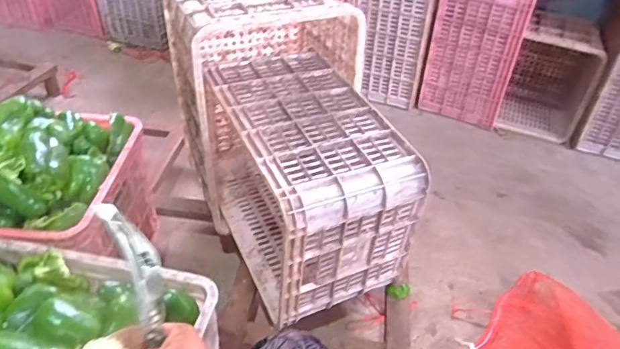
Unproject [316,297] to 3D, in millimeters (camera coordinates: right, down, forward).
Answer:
(12, 231, 914)

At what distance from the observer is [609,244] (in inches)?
43.21

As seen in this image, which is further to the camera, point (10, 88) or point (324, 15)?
point (10, 88)

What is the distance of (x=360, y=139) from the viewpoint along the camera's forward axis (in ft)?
2.906

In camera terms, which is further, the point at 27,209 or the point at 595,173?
the point at 595,173

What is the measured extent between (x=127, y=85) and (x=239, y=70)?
88.4 cm

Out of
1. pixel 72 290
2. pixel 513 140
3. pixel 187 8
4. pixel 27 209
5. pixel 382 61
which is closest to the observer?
pixel 72 290

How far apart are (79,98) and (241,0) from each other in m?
0.977

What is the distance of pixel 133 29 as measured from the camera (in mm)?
1849

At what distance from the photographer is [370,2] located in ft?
4.632

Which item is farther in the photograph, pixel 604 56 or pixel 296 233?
pixel 604 56

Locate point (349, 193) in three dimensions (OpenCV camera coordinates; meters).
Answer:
(0.065, 0.031, 0.793)

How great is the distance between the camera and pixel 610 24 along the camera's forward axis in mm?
1134

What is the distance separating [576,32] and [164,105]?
121.7 centimetres

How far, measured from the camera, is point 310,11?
3.075 feet

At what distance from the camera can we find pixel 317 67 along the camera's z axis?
3.425 feet

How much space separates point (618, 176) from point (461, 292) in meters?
0.491

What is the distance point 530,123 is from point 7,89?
5.094ft

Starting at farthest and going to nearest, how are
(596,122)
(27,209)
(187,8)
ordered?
1. (596,122)
2. (187,8)
3. (27,209)

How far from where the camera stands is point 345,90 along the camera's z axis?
98.1 centimetres

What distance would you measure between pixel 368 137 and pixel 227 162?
435mm

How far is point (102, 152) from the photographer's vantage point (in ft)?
2.936

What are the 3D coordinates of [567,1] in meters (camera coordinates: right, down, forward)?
(0.656, -0.441, 1.243)
